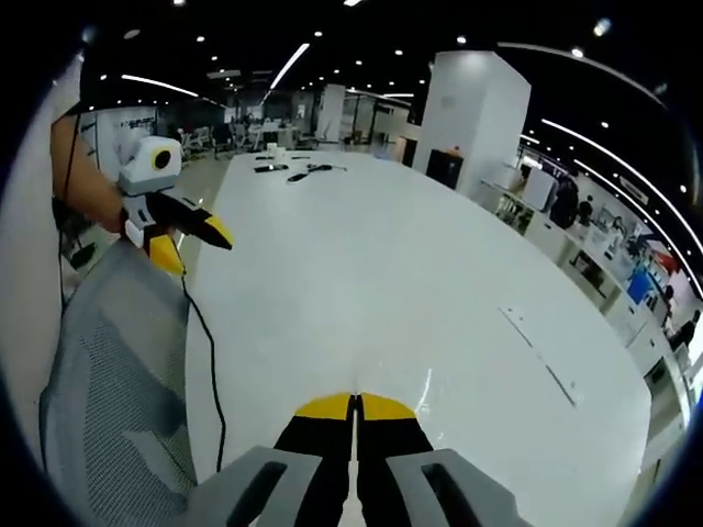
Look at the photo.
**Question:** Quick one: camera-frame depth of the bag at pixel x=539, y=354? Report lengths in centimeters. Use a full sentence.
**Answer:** From where the picture was taken, the bag at pixel x=539, y=354 is about 33.5 cm away.

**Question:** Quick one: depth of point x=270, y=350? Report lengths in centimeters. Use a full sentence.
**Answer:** From where the picture was taken, point x=270, y=350 is about 28.8 cm away.

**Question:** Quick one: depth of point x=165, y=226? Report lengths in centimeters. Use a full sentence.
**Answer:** From where the picture was taken, point x=165, y=226 is about 20.5 cm away.

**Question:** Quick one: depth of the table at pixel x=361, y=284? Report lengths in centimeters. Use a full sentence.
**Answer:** From where the picture was taken, the table at pixel x=361, y=284 is about 41.9 cm away.

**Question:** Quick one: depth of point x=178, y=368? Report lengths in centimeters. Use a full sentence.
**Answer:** From where the picture was taken, point x=178, y=368 is about 23.9 cm away.

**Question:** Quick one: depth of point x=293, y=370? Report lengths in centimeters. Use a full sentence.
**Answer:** From where the picture was taken, point x=293, y=370 is about 27.2 cm away.

